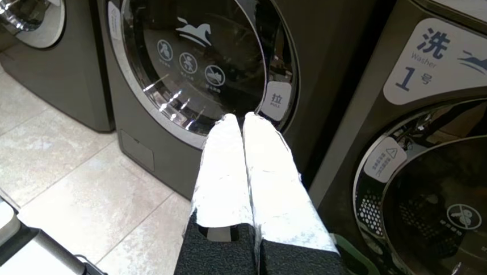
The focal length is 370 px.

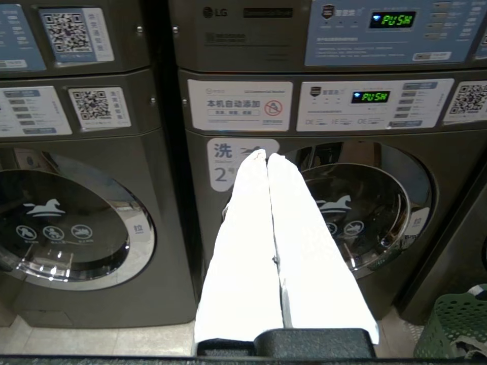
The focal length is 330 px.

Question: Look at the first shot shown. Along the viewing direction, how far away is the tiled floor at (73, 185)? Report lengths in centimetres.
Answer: Maybe 123.6 centimeters.

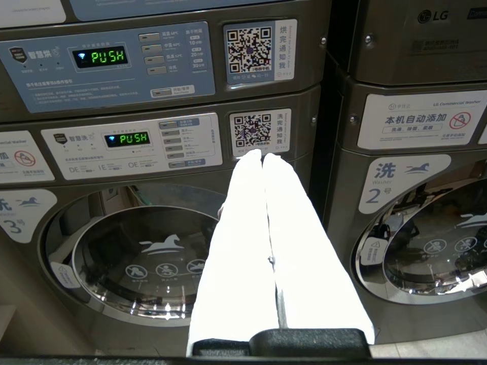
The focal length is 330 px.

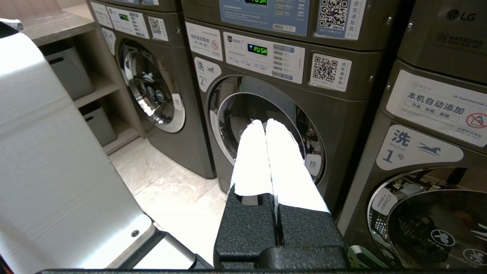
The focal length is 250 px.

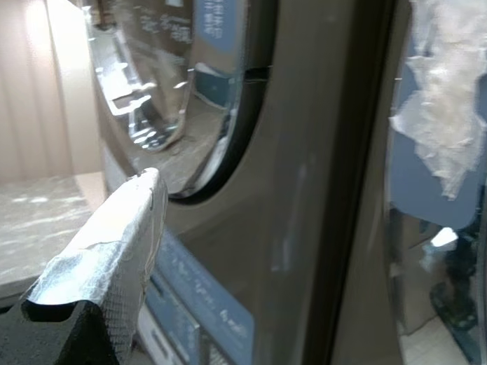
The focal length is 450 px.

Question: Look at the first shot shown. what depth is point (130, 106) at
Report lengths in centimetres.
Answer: Roughly 111.5 centimeters from the viewpoint.

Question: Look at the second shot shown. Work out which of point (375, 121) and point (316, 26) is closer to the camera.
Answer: That's point (316, 26).

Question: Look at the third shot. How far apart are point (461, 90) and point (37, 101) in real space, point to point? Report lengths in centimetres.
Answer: It's about 65.4 centimeters.

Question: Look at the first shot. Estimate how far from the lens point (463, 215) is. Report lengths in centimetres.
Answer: About 68.6 centimeters from the camera.

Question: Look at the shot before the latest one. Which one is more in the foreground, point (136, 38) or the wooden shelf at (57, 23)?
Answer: The nearer one is point (136, 38).

